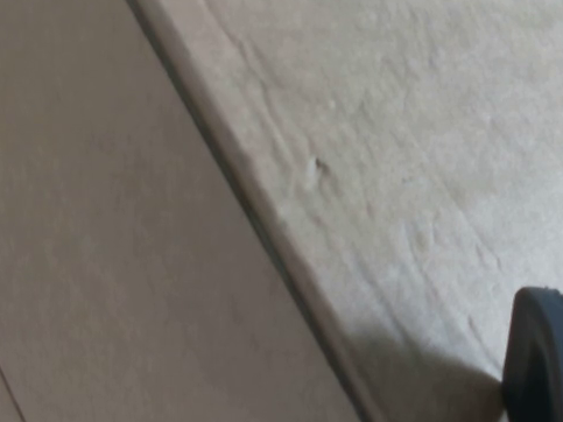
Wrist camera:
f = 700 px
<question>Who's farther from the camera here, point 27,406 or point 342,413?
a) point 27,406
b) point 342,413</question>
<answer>a) point 27,406</answer>
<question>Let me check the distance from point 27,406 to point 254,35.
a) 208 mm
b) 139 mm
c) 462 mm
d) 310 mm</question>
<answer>b) 139 mm</answer>
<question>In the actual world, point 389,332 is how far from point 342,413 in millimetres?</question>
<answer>16 mm</answer>
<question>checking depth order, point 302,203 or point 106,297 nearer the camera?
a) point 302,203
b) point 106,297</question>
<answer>a) point 302,203</answer>
